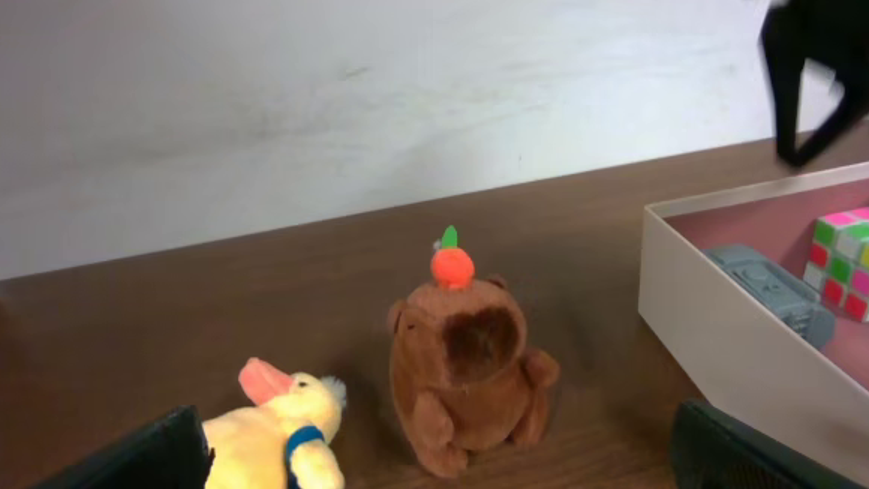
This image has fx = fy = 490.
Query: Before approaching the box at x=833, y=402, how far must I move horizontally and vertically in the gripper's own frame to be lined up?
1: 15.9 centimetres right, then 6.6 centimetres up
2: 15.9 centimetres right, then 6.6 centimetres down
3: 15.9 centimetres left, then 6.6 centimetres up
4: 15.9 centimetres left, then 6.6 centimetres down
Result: 2: 15.9 centimetres right, then 6.6 centimetres down
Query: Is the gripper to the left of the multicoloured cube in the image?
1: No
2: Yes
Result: 2: Yes
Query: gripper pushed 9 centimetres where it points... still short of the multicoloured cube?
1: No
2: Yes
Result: 2: Yes
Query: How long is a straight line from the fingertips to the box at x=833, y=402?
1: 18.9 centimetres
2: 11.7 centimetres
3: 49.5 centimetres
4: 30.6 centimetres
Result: 1: 18.9 centimetres
